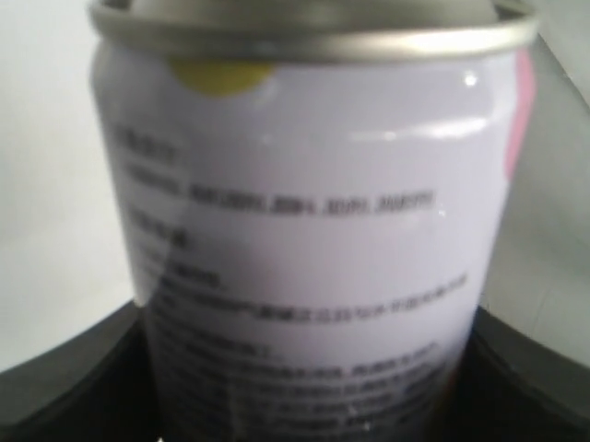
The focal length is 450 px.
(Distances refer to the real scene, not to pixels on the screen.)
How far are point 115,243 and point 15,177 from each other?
5.6 cm

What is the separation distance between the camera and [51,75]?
21.8 cm

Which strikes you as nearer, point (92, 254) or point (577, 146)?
point (92, 254)

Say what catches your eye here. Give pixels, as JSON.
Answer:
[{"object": "spray can", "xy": [304, 259]}]

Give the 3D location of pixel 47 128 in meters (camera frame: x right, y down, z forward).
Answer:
(-0.116, -0.035, 0.215)

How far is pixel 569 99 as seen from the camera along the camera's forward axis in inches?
27.02

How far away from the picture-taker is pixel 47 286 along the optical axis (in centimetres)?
21.0

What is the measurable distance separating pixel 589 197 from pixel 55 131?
0.753m

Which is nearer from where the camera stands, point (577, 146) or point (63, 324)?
point (63, 324)

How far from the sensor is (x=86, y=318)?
22.2cm

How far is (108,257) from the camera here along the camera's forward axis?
0.232 metres

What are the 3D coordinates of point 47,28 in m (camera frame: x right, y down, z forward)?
(-0.117, -0.083, 0.218)

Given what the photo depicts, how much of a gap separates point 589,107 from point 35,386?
0.790 meters

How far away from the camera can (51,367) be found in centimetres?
7.5

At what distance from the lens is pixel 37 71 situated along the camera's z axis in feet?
0.700

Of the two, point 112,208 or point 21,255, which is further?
point 112,208

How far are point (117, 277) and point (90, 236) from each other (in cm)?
2.6

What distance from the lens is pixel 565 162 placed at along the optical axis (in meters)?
0.713
